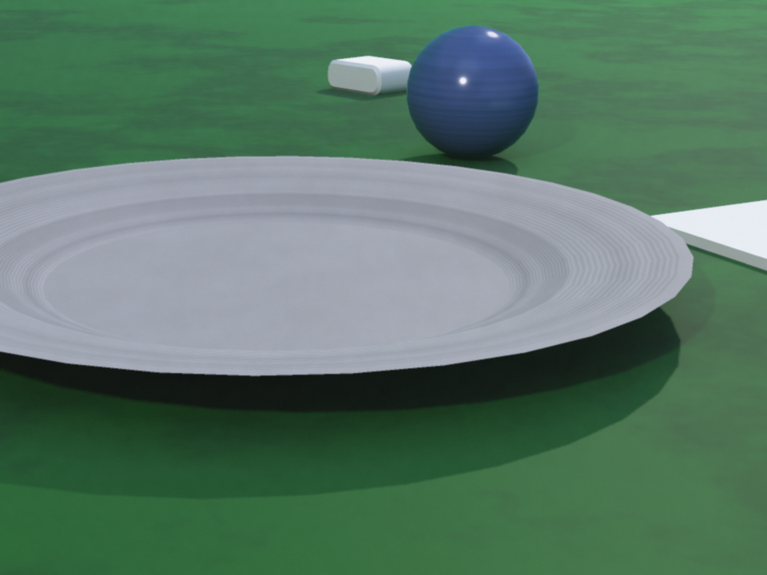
Need to know how much deeper the ball @ (x=472, y=92) is than pixel (x=248, y=200). (in centimeters) 8.0 centimeters
Need to know how much deeper the plug @ (x=369, y=75) is than the plate @ (x=316, y=265). (in centimeters) 31.3 centimeters
Need to know how much deeper pixel (x=26, y=69) is than pixel (x=319, y=270). (in centimeters) 39.1 centimeters
Need to know how much deeper pixel (x=103, y=39) is than pixel (x=36, y=180). (in centimeters) 47.9 centimeters
Estimate how far from the lens pixel (x=495, y=263) is. (in centimeters) 38.6 centimeters
Would you say pixel (x=579, y=220) sits under 20 centimeters away from the camera? Return a boolean. false
